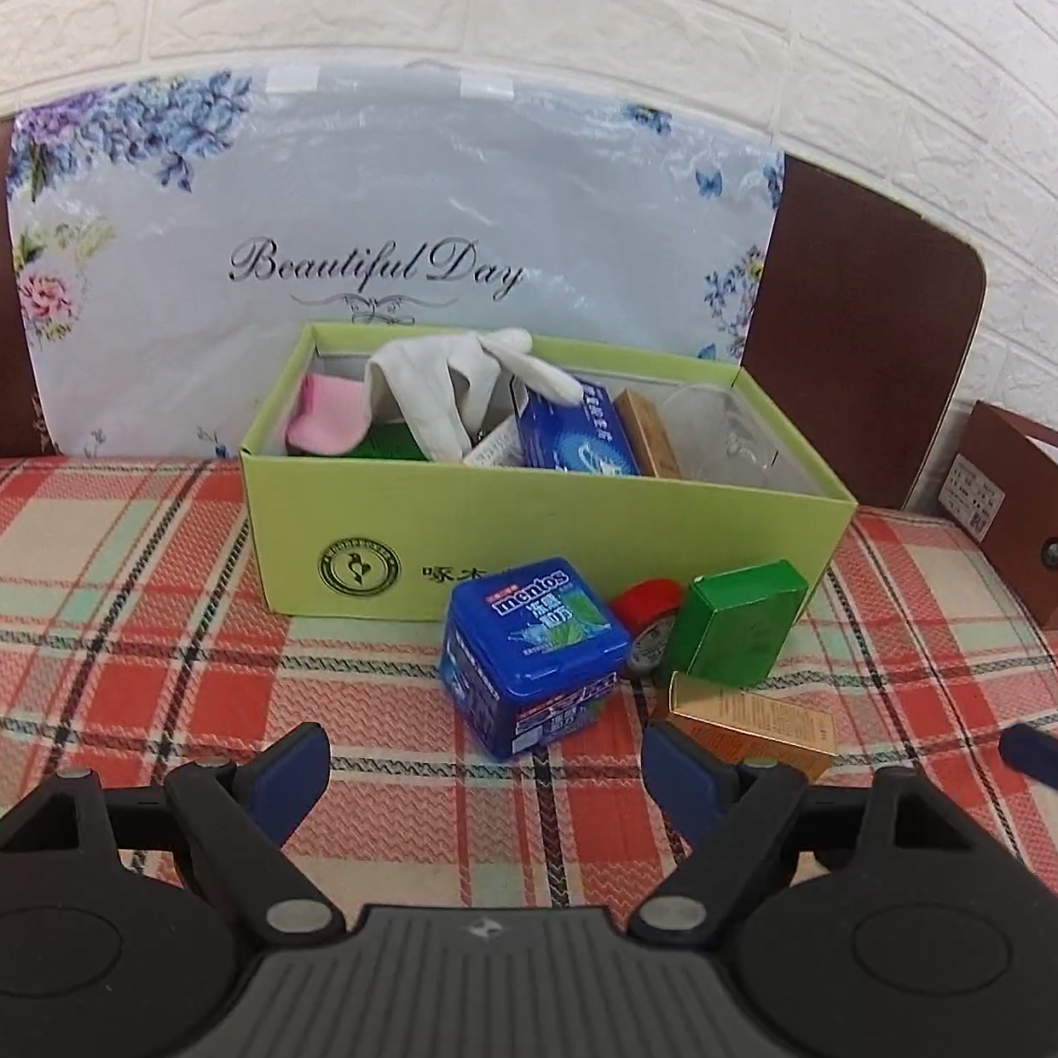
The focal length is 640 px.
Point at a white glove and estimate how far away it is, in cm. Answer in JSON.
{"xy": [409, 371], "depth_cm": 27.1}
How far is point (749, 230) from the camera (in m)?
0.32
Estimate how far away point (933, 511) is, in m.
0.48
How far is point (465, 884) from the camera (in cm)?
20.4
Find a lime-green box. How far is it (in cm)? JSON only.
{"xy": [353, 536], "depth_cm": 25.9}
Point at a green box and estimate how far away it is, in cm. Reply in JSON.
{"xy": [737, 617], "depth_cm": 24.9}
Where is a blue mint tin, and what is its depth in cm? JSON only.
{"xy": [533, 652], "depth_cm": 21.8}
